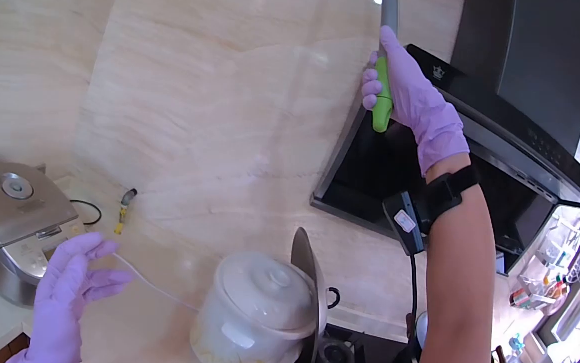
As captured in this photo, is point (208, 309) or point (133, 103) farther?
point (133, 103)

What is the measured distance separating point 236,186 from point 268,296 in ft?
1.335

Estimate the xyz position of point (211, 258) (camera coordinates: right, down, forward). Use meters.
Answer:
(-0.242, 0.254, 0.955)

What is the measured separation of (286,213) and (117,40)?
789mm

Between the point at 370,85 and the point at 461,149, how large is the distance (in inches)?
5.20

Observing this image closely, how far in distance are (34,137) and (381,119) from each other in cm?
106.4

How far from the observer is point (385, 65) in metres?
0.347

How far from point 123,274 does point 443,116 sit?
36.1cm

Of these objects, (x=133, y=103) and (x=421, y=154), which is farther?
(x=133, y=103)

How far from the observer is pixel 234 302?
1.977ft

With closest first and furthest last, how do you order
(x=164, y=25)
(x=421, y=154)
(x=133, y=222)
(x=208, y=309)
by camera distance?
(x=421, y=154), (x=208, y=309), (x=164, y=25), (x=133, y=222)

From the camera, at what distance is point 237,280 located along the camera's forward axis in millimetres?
641

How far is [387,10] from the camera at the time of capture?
36.8cm

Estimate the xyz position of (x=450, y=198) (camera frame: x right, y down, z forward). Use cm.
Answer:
(16.1, 2.3, 27.8)

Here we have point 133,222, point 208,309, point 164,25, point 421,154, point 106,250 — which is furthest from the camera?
point 133,222

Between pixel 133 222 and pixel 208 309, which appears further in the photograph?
pixel 133 222

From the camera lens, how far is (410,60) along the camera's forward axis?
327mm

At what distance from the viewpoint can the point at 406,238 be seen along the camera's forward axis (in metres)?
0.311

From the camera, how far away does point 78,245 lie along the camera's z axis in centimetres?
22.4

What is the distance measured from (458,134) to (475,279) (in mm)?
145

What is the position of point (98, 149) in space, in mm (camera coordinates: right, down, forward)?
(-676, -96, 939)

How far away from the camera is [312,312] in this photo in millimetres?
660

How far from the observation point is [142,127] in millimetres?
907
